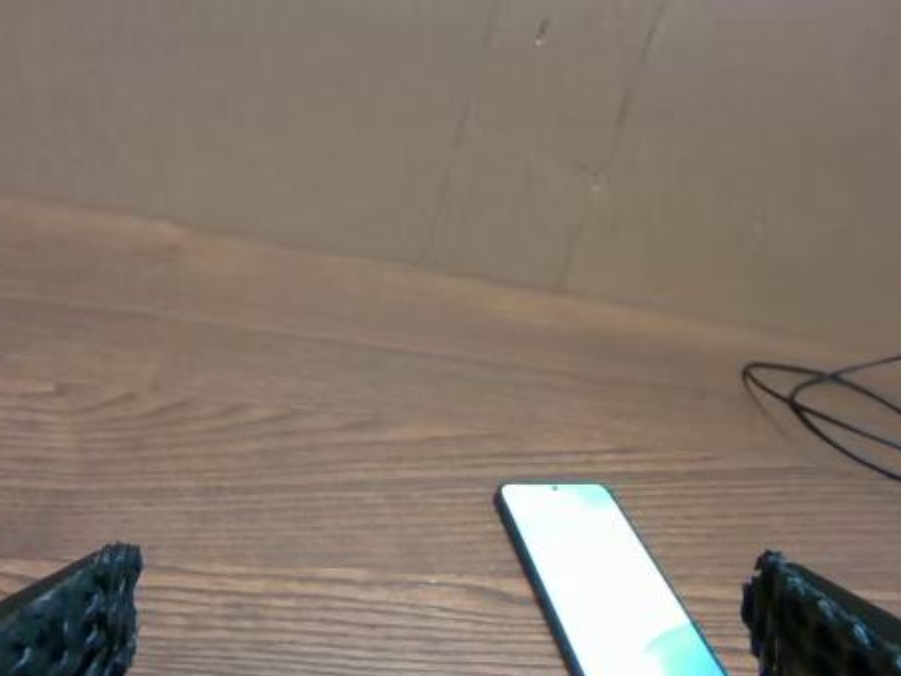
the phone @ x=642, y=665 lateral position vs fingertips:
right: 8.7 cm
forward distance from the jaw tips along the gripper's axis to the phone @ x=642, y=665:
13.0 cm
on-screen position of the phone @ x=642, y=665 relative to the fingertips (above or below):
below
